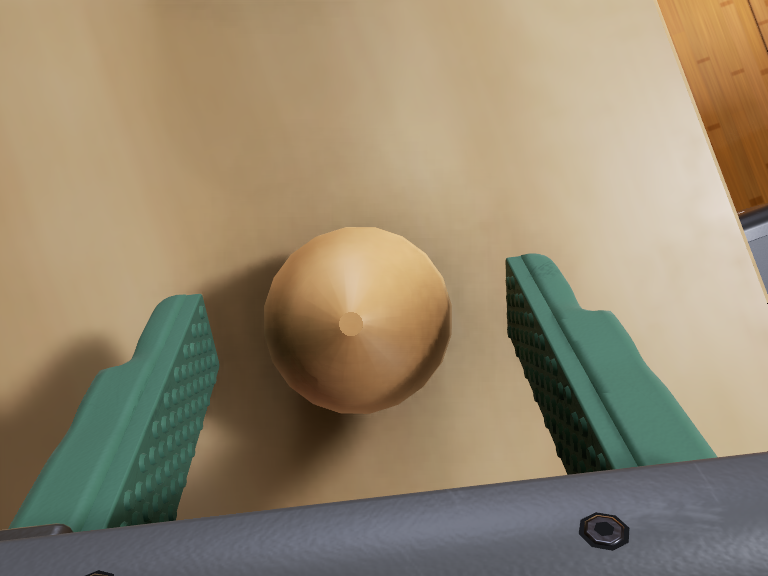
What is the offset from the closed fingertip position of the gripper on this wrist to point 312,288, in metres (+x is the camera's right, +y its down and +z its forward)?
(-0.009, -0.006, -0.019)

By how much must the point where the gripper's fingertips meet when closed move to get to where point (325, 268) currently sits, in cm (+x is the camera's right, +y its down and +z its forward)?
(-0.6, -1.0, -1.8)

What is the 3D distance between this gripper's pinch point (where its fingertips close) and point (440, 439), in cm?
6.2

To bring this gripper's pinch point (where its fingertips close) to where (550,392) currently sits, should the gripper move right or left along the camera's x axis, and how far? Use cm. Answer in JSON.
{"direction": "right", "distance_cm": 3.6}

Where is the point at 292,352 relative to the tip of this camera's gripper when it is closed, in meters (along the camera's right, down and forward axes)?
(-0.013, 0.008, -0.016)

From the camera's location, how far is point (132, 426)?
115 millimetres

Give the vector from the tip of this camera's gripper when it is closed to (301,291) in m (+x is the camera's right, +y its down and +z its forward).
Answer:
(-0.011, -0.005, -0.018)

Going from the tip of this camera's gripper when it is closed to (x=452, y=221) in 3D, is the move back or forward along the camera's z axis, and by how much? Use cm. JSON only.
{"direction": "forward", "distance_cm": 4.5}

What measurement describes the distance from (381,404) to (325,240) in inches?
1.54

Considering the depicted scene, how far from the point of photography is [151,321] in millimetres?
148

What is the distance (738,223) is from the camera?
20.8 centimetres

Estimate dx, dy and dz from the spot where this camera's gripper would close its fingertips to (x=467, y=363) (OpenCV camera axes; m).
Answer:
(0.030, 0.017, 0.044)

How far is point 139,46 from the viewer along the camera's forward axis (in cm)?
21.0

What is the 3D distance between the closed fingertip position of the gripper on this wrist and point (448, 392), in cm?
5.6

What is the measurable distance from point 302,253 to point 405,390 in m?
0.04

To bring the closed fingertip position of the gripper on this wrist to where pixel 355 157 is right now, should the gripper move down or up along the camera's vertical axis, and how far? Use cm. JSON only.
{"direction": "up", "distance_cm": 4.4}

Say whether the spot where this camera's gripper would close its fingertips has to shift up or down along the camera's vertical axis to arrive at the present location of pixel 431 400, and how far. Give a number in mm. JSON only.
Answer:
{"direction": "down", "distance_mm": 27}

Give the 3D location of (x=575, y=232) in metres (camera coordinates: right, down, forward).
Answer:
(0.057, -0.016, 0.208)

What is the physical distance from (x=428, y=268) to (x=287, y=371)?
3.9cm

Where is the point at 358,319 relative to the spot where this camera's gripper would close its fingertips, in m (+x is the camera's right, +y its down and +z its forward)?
(0.001, 0.001, -0.024)
